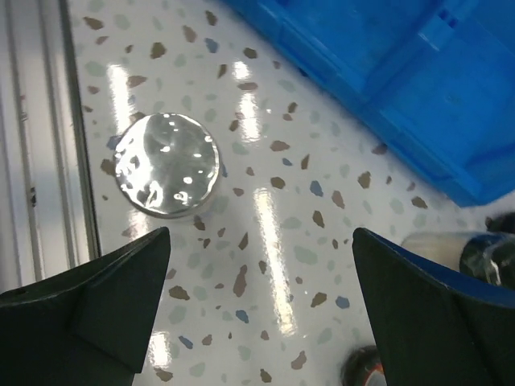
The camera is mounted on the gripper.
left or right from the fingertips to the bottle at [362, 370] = Right
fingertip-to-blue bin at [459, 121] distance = 338 millimetres
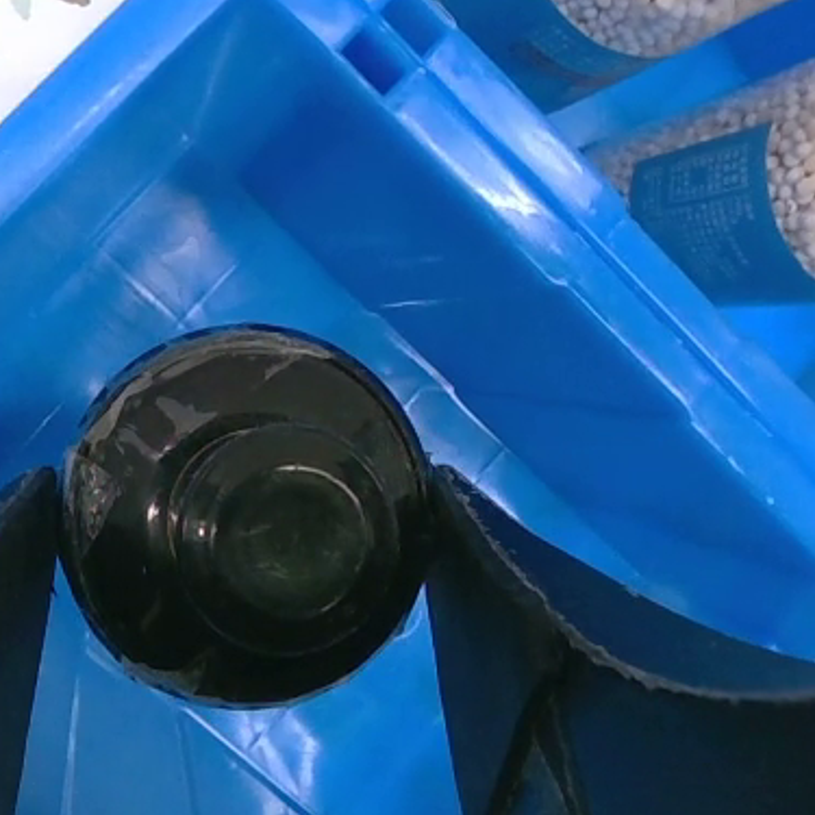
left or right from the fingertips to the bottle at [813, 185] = Right
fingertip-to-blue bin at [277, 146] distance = 86 millimetres
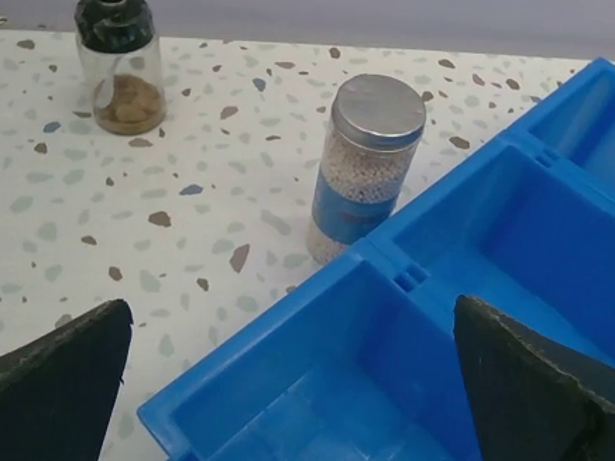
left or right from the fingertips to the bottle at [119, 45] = Left
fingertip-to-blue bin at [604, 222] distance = 290 millimetres
